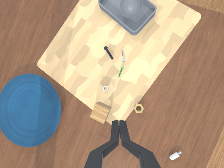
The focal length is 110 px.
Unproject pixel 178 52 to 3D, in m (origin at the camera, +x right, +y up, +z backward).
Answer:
(0.202, 0.096, -0.343)

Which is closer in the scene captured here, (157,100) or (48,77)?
(157,100)

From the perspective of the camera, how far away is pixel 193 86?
333 mm

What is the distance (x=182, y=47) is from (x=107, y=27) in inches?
9.53

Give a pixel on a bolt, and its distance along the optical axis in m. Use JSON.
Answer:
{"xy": [120, 71], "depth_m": 0.358}

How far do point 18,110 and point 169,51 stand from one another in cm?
54.8

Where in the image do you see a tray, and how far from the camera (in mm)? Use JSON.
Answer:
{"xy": [129, 22], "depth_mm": 364}

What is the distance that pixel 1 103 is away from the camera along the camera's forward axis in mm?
399

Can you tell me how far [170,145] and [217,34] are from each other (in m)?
0.35

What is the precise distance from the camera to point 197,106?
12.97 inches

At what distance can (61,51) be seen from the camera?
1.295ft

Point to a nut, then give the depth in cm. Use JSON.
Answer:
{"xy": [140, 110], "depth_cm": 34.0}

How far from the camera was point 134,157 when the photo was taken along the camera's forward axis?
0.35 metres

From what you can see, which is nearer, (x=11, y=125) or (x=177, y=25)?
(x=177, y=25)

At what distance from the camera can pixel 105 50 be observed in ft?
1.23

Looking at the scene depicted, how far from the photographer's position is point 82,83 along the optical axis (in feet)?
1.25

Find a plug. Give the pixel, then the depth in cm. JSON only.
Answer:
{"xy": [175, 155], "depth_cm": 32.1}

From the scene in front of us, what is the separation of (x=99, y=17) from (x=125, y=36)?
0.11 m

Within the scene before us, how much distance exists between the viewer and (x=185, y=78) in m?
0.34

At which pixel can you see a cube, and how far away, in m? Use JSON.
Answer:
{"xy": [100, 112], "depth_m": 0.322}

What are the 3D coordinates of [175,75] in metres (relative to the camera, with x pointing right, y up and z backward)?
(0.193, 0.026, -0.341)
